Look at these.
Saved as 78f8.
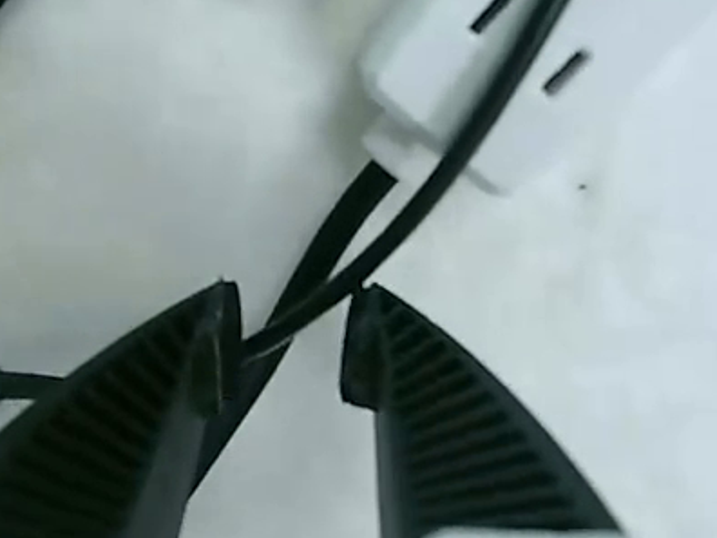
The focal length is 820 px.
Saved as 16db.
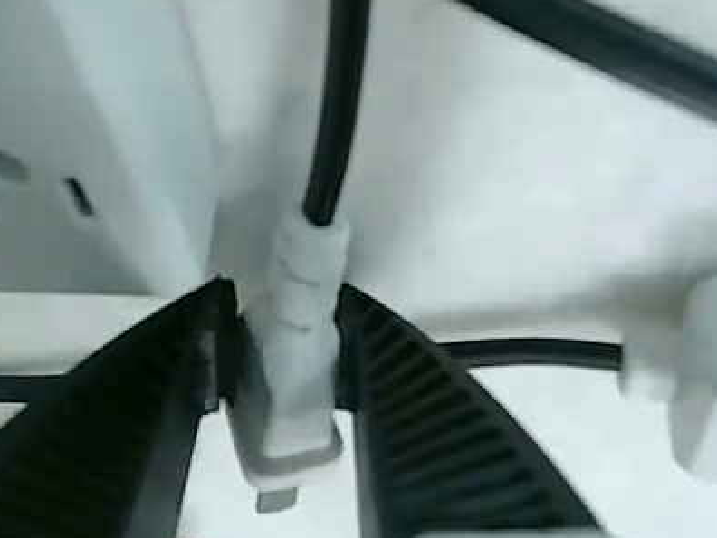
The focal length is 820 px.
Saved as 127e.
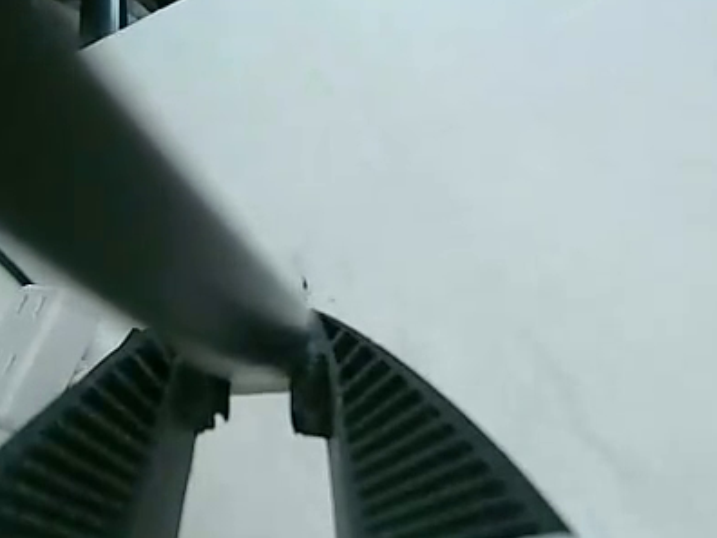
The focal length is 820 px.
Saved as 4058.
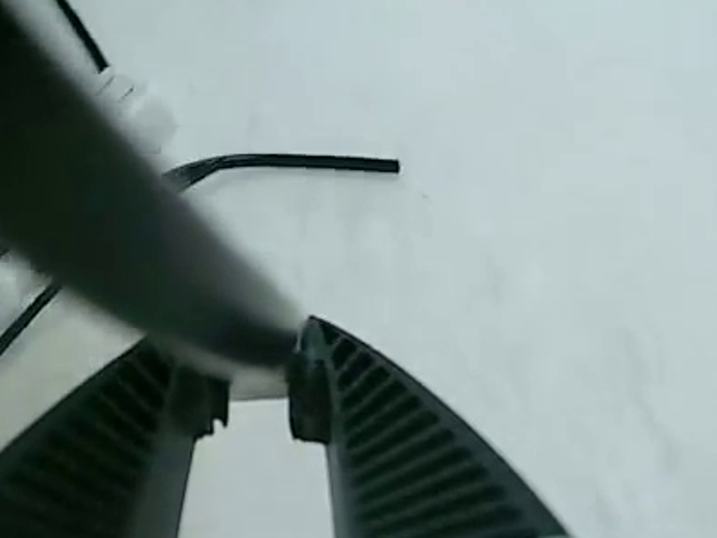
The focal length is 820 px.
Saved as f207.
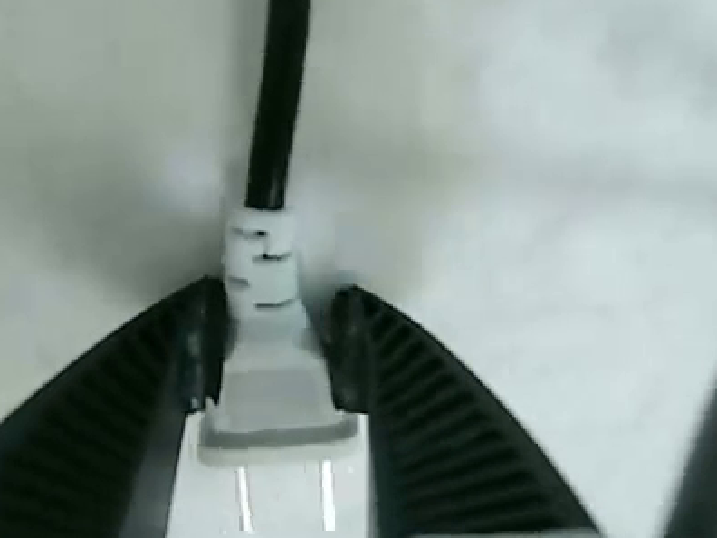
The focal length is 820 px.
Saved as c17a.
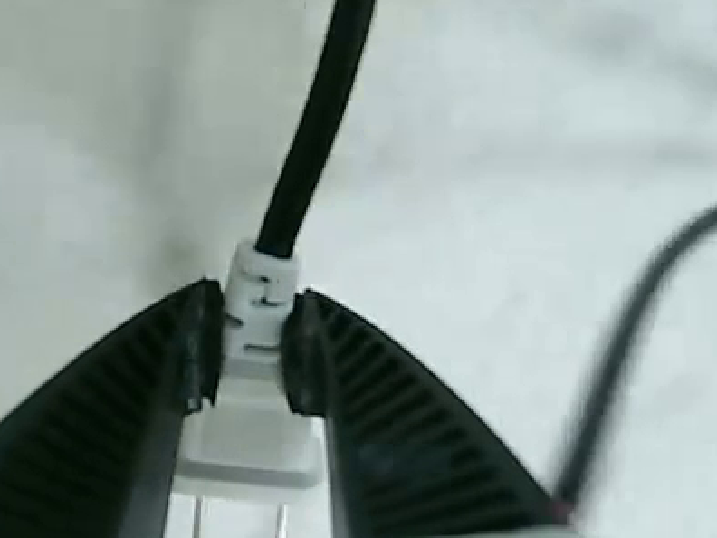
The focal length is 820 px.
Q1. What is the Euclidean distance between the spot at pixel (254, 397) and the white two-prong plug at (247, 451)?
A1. 0.9 cm

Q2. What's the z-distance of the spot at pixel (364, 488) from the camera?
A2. 9.6 cm

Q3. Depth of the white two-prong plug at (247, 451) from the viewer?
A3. 13.5 cm

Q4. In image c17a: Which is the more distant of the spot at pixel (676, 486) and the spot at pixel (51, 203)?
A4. the spot at pixel (676, 486)

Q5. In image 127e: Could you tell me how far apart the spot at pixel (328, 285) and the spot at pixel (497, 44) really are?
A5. 12.4 cm

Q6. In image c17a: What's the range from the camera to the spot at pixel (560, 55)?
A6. 13.6 cm

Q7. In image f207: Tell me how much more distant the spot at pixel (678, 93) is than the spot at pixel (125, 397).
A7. 2.1 cm

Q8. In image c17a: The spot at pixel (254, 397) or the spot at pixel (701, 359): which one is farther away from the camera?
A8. the spot at pixel (701, 359)

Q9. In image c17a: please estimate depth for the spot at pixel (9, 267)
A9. 14.2 cm

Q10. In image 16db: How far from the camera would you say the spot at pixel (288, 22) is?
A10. 9.1 cm

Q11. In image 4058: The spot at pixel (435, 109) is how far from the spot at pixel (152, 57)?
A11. 10.8 cm

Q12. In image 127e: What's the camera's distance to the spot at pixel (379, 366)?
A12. 11.4 cm

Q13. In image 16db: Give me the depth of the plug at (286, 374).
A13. 11.8 cm

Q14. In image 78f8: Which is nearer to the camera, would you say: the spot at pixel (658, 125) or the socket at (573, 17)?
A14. the socket at (573, 17)

